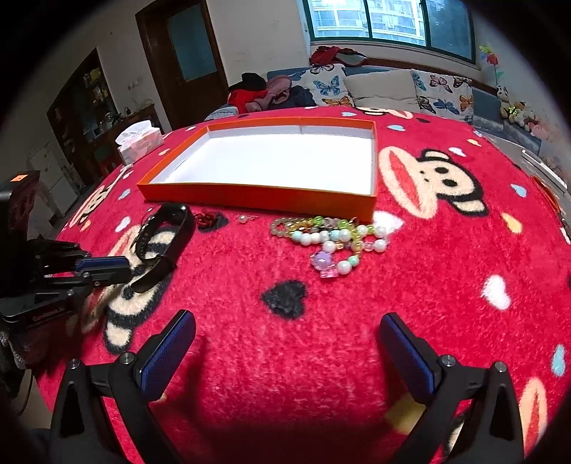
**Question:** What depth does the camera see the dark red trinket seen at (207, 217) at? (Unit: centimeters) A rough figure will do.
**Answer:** It's 17 centimeters away.

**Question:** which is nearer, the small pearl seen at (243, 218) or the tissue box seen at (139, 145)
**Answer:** The small pearl is closer to the camera.

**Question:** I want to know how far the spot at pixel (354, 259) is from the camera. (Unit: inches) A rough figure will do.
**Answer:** The depth is 5 inches.

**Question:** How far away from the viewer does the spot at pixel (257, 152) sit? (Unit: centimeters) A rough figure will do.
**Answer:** Depth: 25 centimeters.

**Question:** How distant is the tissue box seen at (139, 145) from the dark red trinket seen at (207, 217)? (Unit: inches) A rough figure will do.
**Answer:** Somewhere around 14 inches.

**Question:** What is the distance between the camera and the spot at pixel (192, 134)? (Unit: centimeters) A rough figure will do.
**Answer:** Approximately 39 centimeters.

